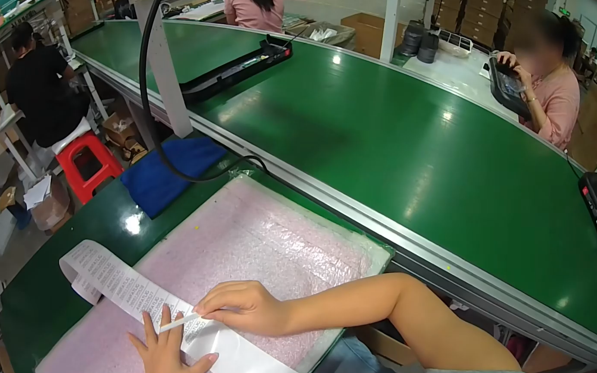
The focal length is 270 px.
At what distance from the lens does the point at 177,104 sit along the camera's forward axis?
0.58 metres

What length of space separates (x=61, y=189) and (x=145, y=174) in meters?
1.62

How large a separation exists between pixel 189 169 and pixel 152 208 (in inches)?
4.67

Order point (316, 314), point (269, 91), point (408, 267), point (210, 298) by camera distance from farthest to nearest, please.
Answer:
point (269, 91) > point (408, 267) > point (316, 314) > point (210, 298)

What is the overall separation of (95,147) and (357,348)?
185.3 centimetres

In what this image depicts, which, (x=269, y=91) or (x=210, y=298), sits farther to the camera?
(x=269, y=91)

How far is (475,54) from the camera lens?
3.646 ft

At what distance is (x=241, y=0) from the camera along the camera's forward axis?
129.3 centimetres

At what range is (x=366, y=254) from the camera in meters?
0.43

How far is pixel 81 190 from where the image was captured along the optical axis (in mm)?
1385

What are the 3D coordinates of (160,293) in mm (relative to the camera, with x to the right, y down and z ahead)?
(-230, 185, 382)

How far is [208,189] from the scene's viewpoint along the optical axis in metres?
0.53

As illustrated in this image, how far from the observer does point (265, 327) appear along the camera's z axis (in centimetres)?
29.4

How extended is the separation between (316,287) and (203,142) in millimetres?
428

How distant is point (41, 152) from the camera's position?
1.74 metres

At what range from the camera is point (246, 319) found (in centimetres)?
28.4

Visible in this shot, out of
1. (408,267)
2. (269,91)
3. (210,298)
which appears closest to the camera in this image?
(210,298)

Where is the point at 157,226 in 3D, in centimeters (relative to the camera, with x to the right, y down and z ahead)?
(-28.1, 8.3, 47.7)

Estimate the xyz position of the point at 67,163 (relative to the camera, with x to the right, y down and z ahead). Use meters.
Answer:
(-1.494, -0.121, 1.243)

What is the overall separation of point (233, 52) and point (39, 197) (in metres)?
1.72

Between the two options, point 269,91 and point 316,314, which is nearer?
point 316,314

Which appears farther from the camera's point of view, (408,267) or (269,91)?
(269,91)

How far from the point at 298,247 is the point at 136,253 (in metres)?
0.31
